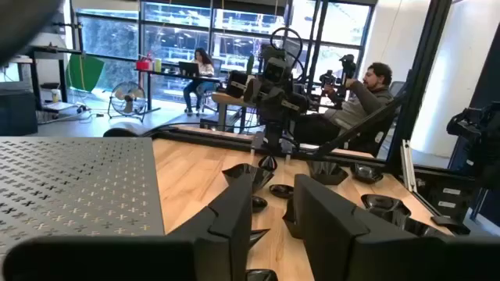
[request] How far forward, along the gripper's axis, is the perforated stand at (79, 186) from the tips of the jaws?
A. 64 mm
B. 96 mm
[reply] B
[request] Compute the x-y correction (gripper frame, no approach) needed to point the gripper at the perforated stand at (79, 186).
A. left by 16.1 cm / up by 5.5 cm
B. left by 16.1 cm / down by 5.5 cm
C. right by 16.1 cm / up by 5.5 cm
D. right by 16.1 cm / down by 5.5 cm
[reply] B
